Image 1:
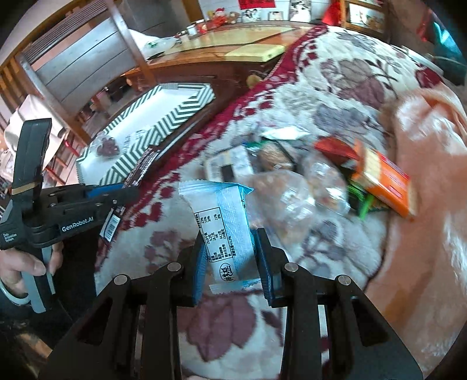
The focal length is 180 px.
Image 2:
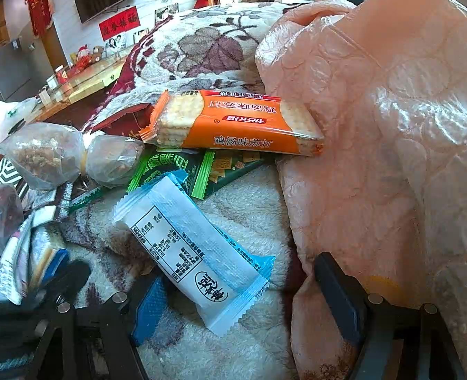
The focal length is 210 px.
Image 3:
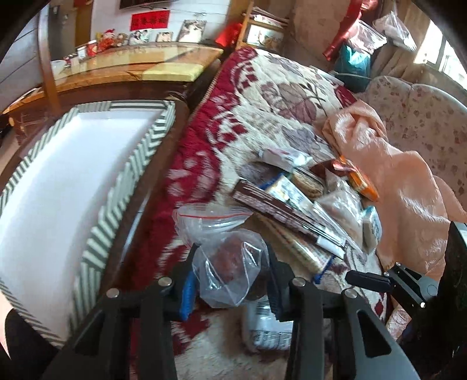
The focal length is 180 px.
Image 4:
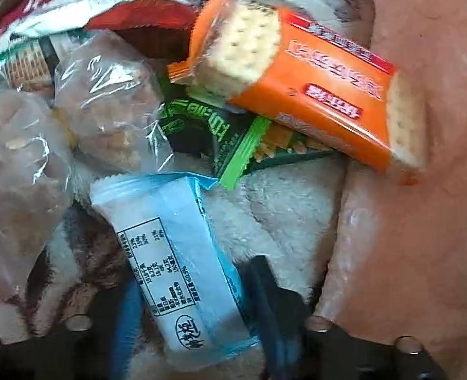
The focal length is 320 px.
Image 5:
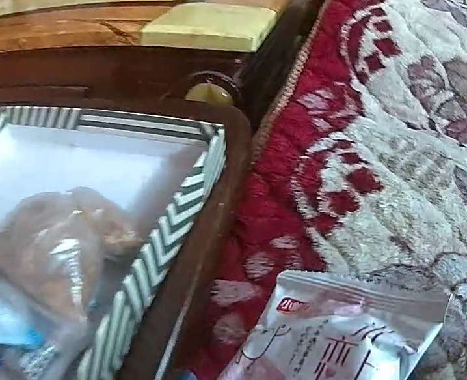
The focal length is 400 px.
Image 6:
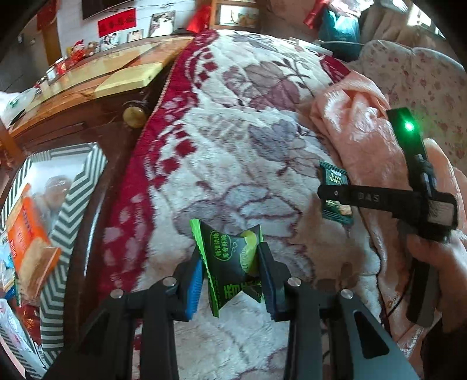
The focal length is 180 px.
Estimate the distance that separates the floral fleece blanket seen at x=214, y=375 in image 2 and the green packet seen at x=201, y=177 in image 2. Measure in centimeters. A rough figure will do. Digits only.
11
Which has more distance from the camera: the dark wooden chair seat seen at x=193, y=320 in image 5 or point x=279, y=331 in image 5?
dark wooden chair seat seen at x=193, y=320 in image 5
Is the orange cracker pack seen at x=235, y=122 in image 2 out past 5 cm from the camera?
yes
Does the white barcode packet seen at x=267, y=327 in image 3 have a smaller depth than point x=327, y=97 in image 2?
yes
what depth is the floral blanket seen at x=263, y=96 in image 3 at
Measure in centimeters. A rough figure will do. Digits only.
41
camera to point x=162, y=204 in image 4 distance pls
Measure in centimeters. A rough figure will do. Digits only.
10
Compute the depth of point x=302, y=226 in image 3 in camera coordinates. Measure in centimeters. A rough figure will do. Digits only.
16
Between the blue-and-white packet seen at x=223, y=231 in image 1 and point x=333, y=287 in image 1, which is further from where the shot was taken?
blue-and-white packet seen at x=223, y=231 in image 1
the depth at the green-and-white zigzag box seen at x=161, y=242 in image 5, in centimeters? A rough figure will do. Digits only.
21
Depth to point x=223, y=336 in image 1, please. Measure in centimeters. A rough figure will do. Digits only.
14
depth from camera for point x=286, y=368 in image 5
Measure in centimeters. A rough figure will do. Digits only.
10
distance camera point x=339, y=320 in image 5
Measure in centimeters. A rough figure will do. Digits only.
11
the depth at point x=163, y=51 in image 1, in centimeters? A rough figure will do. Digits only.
97
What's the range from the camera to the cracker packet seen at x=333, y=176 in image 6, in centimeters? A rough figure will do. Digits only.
24
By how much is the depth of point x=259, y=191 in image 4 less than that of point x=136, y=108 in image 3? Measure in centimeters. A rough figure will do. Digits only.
9
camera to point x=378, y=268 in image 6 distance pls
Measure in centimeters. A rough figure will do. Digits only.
17
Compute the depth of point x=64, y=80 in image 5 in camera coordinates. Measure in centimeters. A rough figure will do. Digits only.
65
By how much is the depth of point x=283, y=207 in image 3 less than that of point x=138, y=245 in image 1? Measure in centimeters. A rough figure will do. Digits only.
5
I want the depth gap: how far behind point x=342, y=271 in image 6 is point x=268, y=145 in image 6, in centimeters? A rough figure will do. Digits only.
9
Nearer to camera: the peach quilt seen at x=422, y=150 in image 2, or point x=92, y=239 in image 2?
peach quilt seen at x=422, y=150 in image 2
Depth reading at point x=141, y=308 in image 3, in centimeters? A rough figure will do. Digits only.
6
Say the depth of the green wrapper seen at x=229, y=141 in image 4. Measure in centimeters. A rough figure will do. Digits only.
13
